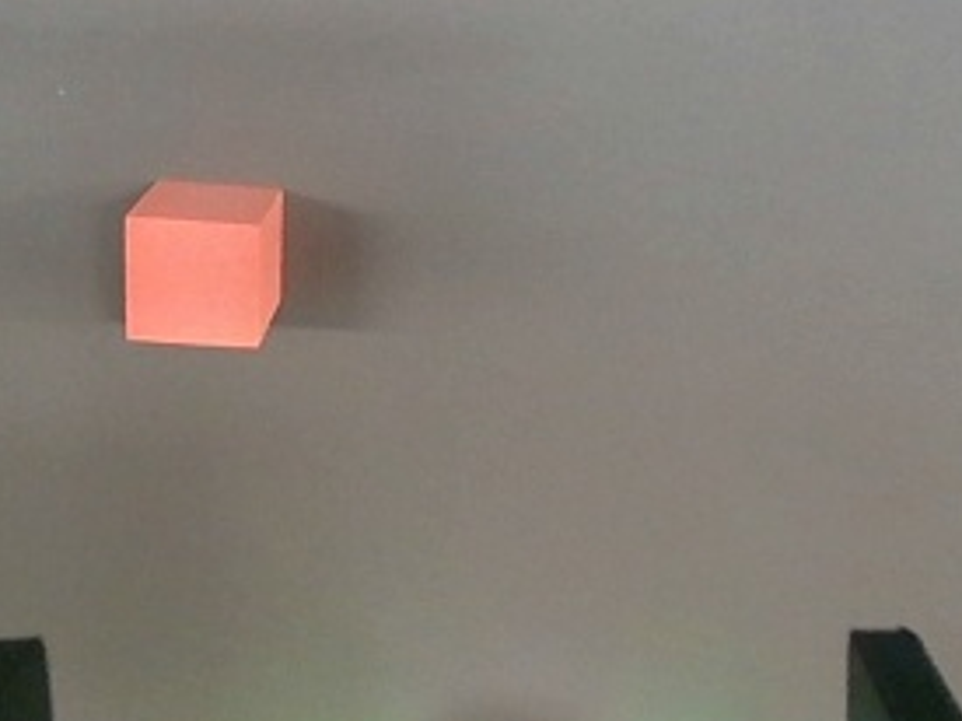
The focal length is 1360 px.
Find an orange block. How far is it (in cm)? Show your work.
Location: (201, 243)
Opposite edges: (198, 345), (208, 185)
Apparent size = √((208 - 198)² + (345 - 185)²) = 160 px
True size ≈ 7.7 cm
Distance from the camera = focal length · true size / apparent size = 1360 · 7.7 / 160 = 65.5 cm
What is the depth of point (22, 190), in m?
0.671
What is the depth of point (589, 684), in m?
0.744
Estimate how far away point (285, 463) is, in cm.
71.0
